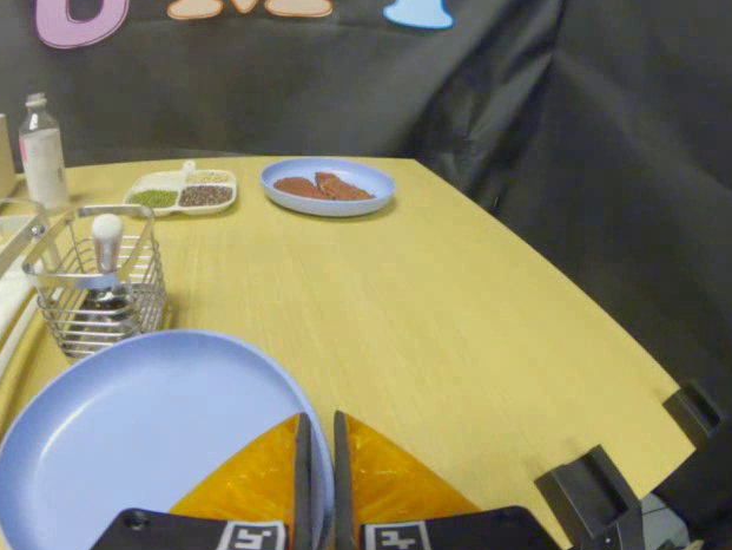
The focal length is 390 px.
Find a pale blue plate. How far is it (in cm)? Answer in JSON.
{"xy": [354, 172], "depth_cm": 59.3}
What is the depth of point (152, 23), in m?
0.60
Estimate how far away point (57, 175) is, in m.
0.44
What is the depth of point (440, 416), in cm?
24.4
